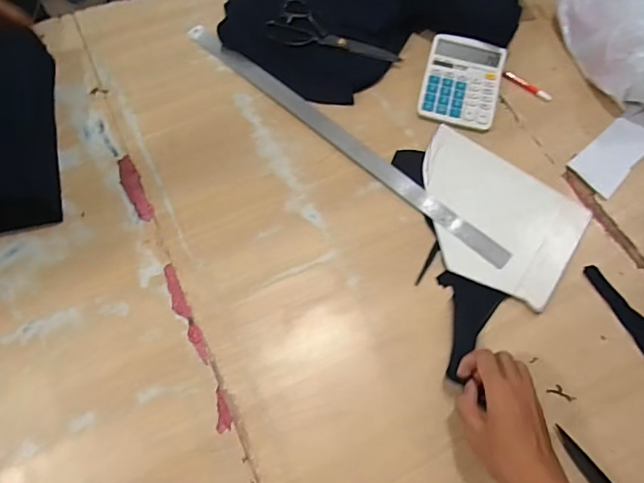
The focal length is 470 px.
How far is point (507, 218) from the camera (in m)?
0.671
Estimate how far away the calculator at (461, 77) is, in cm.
75.1
